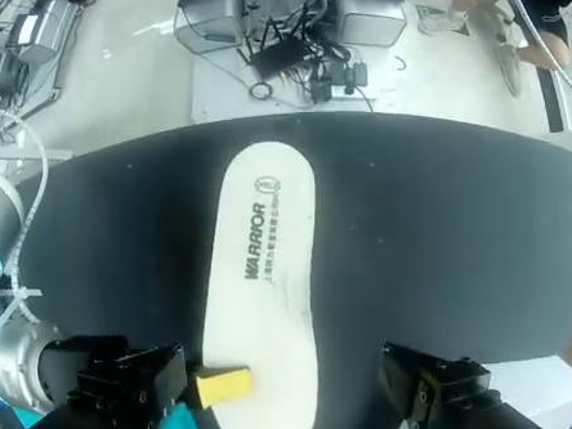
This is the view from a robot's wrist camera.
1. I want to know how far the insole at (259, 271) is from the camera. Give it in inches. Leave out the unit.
7
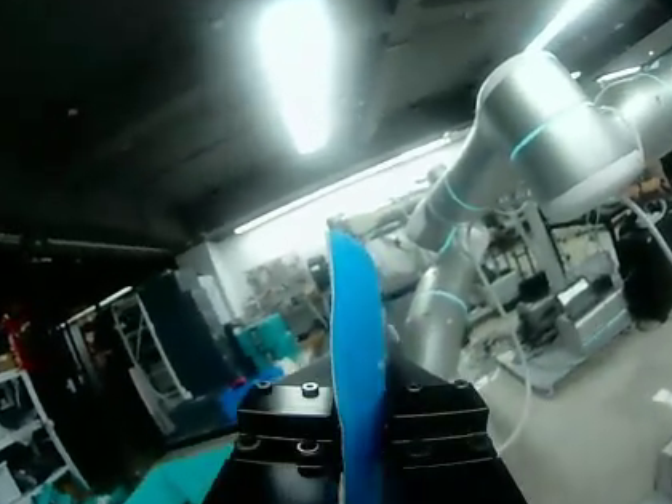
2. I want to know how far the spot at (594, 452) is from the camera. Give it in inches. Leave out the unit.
34
